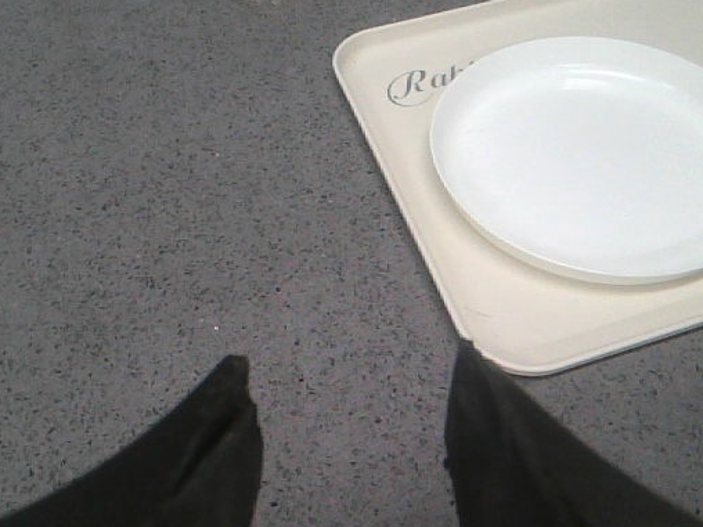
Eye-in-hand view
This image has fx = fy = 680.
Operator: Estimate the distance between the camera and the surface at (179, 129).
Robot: 420 mm from the camera.
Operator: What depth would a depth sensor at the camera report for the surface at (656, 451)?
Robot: It's 286 mm away.
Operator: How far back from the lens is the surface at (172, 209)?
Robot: Its depth is about 380 mm.
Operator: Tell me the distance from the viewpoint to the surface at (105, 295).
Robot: Depth: 348 mm.
